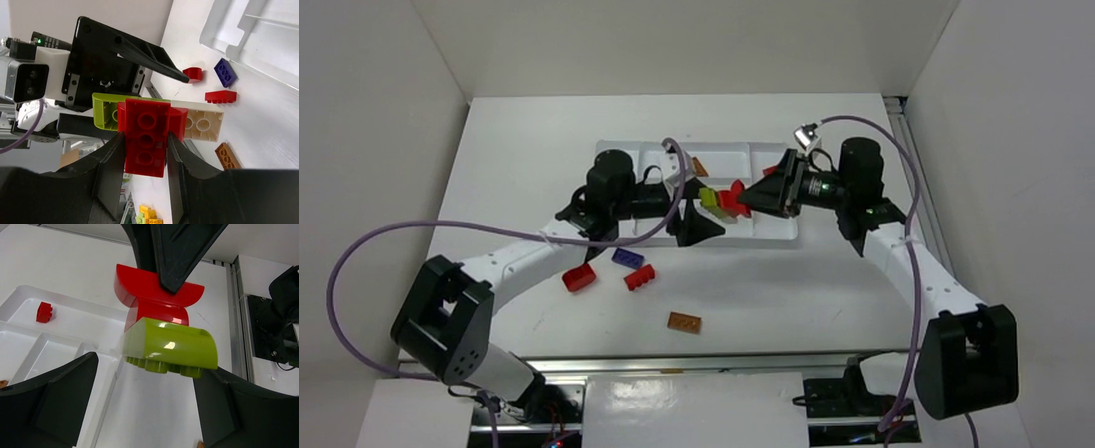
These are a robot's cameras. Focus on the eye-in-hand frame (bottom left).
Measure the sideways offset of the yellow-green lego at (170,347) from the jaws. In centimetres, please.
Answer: right 1.5
